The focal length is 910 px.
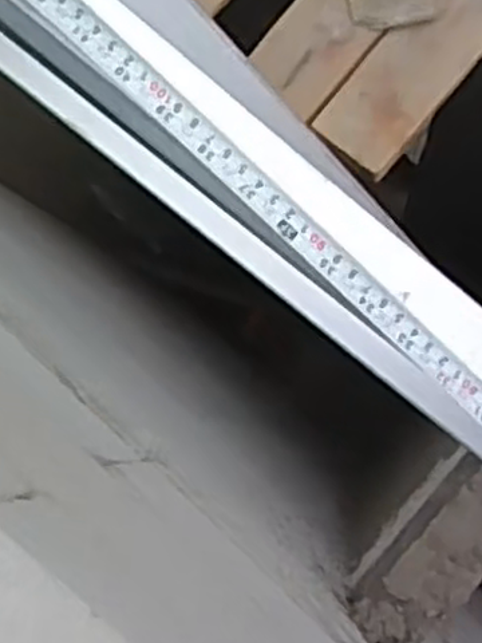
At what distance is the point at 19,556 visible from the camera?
501 millimetres

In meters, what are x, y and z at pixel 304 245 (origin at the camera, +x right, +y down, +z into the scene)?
(0.029, -0.033, 0.424)

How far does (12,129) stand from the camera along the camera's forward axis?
7.315 ft

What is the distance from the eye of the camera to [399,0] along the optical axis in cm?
116.5

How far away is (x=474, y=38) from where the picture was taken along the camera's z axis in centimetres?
116.4

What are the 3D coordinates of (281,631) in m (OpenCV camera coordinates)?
(0.037, 0.286, 0.813)

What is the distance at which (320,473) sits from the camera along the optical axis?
2479 millimetres

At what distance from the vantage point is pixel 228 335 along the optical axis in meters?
2.764

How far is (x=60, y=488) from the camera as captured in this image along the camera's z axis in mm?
661

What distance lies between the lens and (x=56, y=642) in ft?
1.626

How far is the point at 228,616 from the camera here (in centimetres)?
71.3
